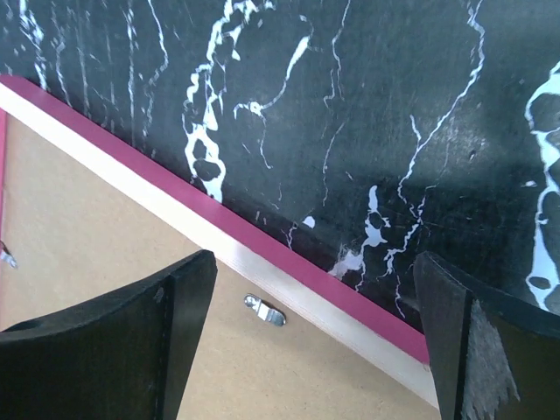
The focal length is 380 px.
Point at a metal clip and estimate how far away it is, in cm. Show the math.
Location: (268, 314)
Edges: (245, 298), (283, 324)
Size in pixels = √((283 - 245)² + (324 - 298)²) = 46 px
Real size ≈ 2.4 cm
Distance from the camera = focal length · real size / size in pixels = 380 · 2.4 / 46 = 19.8 cm
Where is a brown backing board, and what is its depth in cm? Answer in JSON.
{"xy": [87, 242], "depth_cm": 23.1}
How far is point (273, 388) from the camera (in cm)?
19.4
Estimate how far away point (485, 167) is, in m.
0.14
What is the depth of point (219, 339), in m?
0.20
